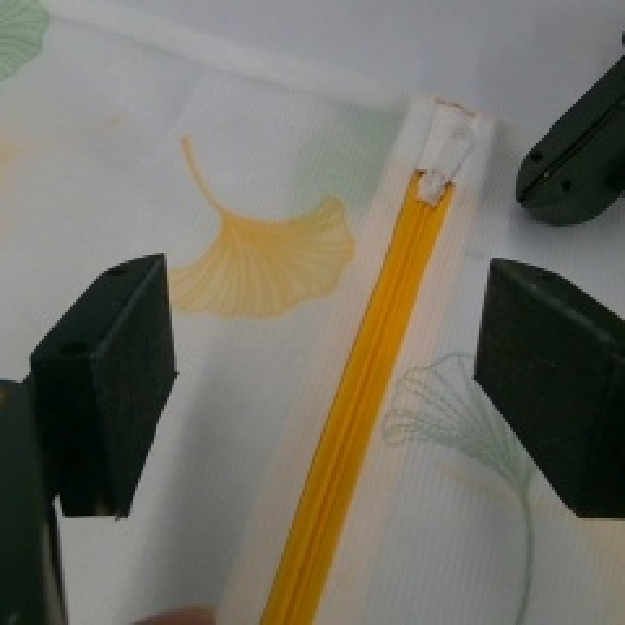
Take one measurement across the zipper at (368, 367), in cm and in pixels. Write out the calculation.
Physical size ~ 1.1 cm
Edge pixels: (348, 361), (390, 375)
Size in pixels = sqrt((390 - 348)**2 + (375 - 361)**2) = 44 px
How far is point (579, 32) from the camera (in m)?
0.197
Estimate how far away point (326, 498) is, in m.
0.124
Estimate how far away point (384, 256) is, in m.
0.150
